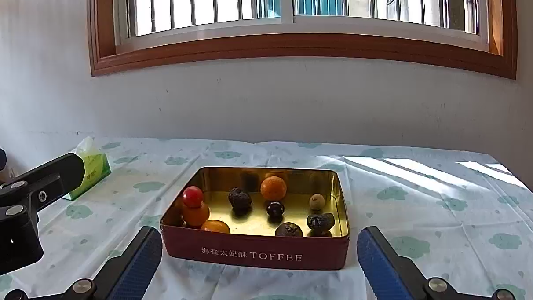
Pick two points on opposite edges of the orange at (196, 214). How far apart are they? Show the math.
Real size ≈ 4.1 cm
Edge pixels: (183, 216), (210, 213)
Size in pixels = √((210 - 183)² + (216 - 213)²) = 27 px
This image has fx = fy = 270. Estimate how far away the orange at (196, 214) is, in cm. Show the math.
Depth = focal length × real size / size in pixels = 270 × 4.1 / 27 = 41.0 cm
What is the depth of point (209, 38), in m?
0.760
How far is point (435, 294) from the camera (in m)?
0.066
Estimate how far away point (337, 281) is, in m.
0.280
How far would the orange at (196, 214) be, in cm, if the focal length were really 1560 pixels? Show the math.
Depth = focal length × real size / size in pixels = 1560 × 4.1 / 27 = 236.9 cm
